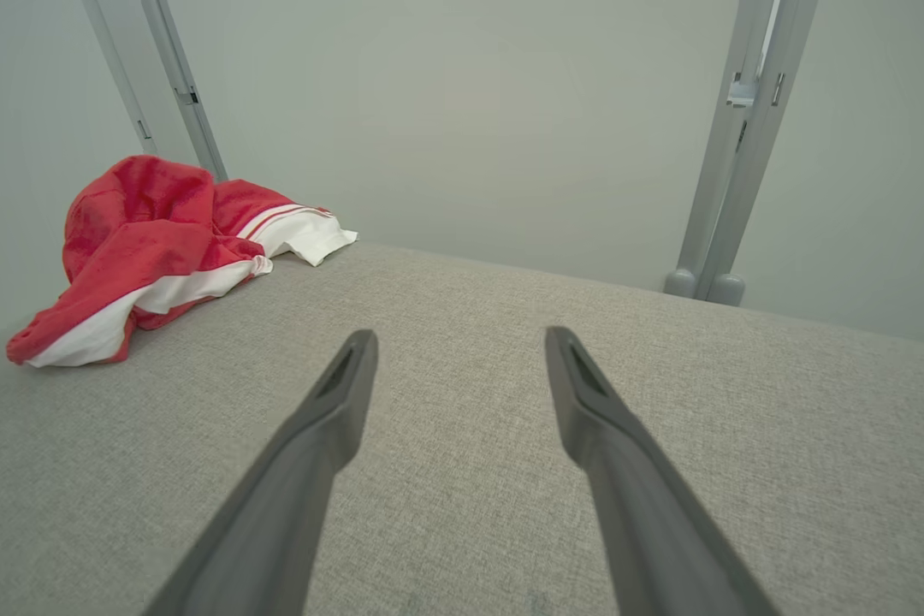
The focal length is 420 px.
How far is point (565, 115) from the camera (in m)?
0.552
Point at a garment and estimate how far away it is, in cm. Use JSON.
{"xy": [155, 249], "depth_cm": 31.8}
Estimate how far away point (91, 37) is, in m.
0.665
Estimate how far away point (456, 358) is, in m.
0.270
